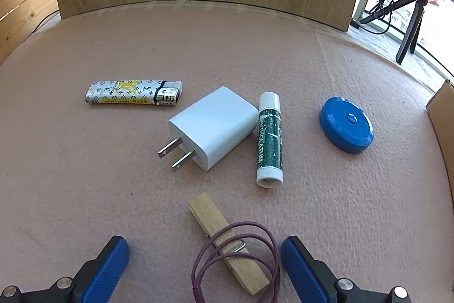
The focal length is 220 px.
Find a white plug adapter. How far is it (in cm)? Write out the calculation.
Pixel: (215, 124)
Opposite edges: (186, 108), (226, 153)
Size in pixels = sqrt((226 - 186)**2 + (153 - 108)**2) = 60 px
Actual size ~ 3.6 cm
Depth = focal length * actual size / size in pixels = 220 * 3.6 / 60 = 13.2 cm
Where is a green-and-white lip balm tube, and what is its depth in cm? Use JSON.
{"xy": [269, 146], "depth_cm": 12.2}
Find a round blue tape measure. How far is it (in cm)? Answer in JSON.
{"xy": [345, 124], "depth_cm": 13.4}
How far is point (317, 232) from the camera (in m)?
0.117
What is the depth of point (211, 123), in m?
0.121
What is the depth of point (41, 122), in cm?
15.7
